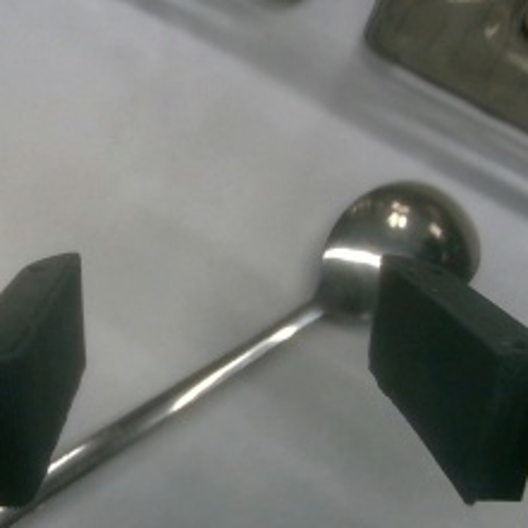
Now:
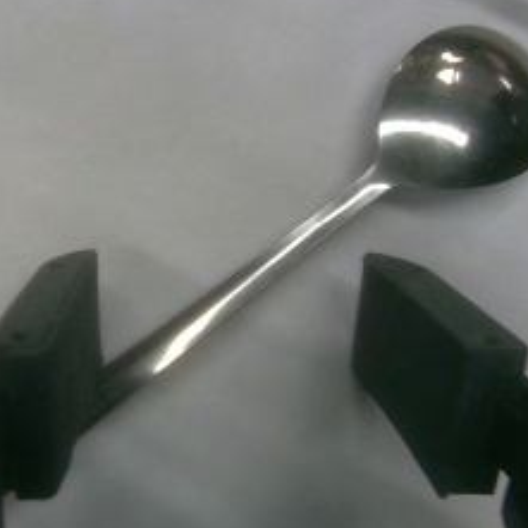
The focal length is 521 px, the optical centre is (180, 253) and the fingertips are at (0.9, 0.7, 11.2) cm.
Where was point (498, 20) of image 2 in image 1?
[437, 176]
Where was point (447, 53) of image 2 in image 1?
[390, 201]
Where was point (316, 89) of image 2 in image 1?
[281, 222]
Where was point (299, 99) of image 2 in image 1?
[267, 229]
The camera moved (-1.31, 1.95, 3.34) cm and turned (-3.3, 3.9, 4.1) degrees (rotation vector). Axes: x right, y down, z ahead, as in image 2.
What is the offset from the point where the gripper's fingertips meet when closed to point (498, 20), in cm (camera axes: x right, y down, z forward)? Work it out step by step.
In image 1: (437, 176)
Lens distortion: small
With the camera's turn undone = (437, 176) rotated by (3.3, -3.9, -4.1) degrees = (390, 131)
Shift in y = 131 − 20 = 111 px
Pixels from centre = 131 − 253 = -122 px
Depth = (focal length × move down − pixels from centre × move ahead) ÷ shift = (521 × 1.95 − (-122) × 3.34) ÷ 111 = (1015.95 − (-407.48)) ÷ 111 = 1423.43 ÷ 111 = 12.8 cm
Right of the camera = (x − centre x) × depth ÷ focal length = (498 − 180) × 12.8 ÷ 521 = 7.8 cm
Down from the camera = (y − centre y) × depth ÷ focal length = (20 − 253) × 12.8 ÷ 521 = -5.7 cm
Offset = (right, down, depth) − fingertips = (7.8, -5.7, 12.8) − (0.9, 0.7, 11.2) = (6.9, -6.4, 1.6) cm
Between the fingers? no
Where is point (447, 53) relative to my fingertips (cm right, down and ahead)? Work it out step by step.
In image 1: (390, 201)
Lens distortion: small
With the camera's turn undone = (390, 201) rotated by (3.3, -3.9, -4.1) degrees = (346, 159)
Shift in y = 159 − 53 = 106 px
Pixels from centre = 159 − 253 = -94 px
Depth = (focal length × move down − pixels from centre × move ahead) ÷ shift = (521 × 1.95 − (-94) × 3.34) ÷ 106 = (1015.95 − (-313.96)) ÷ 106 = 1329.91 ÷ 106 = 12.5 cm
Right of the camera = (x − centre x) × depth ÷ focal length = (447 − 180) × 12.5 ÷ 521 = 6.4 cm
Down from the camera = (y − centre y) × depth ÷ focal length = (53 − 253) × 12.5 ÷ 521 = -4.8 cm
Offset = (right, down, depth) − fingertips = (6.4, -4.8, 12.5) − (0.9, 0.7, 11.2) = (5.5, -5.5, 1.3) cm
Between the fingers? no
